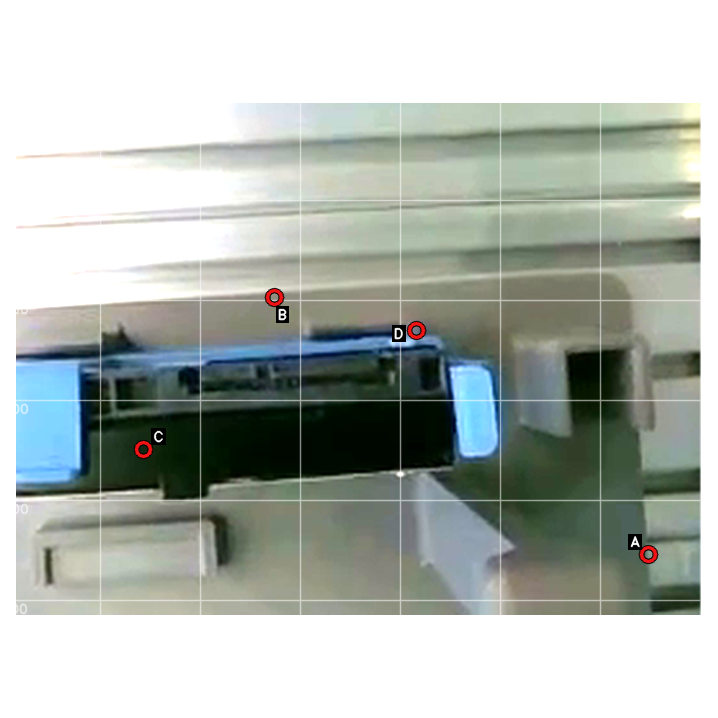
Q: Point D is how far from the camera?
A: About 34cm.
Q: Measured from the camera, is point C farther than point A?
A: No.
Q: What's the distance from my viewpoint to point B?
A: About 34cm.
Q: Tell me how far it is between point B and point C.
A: About 16cm.
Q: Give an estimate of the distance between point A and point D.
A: About 11cm.
